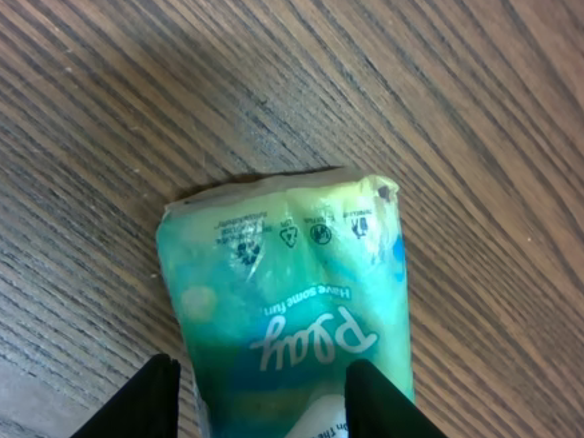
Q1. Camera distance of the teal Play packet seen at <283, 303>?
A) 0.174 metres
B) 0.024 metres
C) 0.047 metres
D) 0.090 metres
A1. D

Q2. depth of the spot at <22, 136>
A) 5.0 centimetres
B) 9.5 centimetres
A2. B

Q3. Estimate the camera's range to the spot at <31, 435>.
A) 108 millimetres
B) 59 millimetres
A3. A

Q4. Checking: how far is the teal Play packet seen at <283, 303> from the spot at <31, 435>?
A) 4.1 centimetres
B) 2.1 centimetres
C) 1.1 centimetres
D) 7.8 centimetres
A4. D

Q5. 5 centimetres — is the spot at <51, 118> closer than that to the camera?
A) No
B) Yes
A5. A

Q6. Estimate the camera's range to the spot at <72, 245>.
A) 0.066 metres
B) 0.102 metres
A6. B

